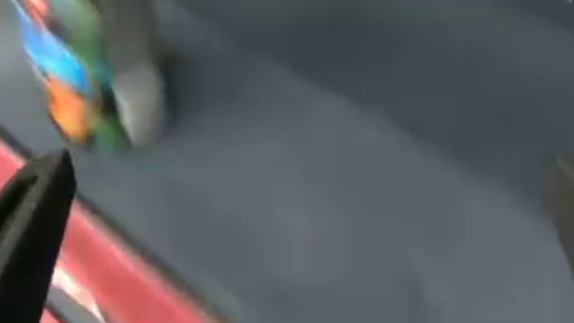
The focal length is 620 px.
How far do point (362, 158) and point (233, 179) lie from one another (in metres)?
0.072

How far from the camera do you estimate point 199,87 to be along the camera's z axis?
0.373m

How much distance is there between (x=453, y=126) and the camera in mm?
357

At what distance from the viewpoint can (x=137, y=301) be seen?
288 mm

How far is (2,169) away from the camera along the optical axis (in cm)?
31.8

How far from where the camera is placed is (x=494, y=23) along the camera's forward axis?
1.327ft

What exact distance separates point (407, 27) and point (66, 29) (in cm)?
22.1

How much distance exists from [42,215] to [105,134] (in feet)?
0.767

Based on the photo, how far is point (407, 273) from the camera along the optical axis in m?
0.295

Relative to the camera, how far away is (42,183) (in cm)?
10.6

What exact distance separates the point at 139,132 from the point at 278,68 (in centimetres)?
9.9

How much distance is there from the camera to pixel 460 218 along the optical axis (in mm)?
316

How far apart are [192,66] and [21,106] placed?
0.346 ft

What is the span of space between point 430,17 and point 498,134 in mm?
100

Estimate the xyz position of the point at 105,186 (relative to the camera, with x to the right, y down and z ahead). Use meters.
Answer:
(-0.096, 0.013, 0.321)

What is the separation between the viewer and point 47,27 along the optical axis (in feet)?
0.930

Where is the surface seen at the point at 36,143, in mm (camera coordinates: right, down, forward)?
(-128, -9, 312)

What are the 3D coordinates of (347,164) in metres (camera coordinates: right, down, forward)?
(0.033, 0.002, 0.339)
